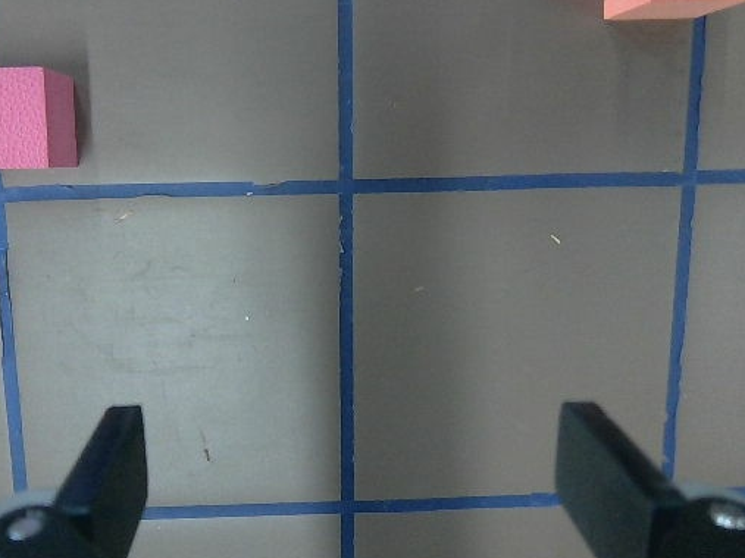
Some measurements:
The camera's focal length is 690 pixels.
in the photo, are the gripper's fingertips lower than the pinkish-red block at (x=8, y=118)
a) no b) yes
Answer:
b
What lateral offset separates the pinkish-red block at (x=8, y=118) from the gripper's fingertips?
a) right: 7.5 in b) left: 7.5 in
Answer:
b
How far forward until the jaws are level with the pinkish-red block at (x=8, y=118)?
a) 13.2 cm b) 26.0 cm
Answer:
b
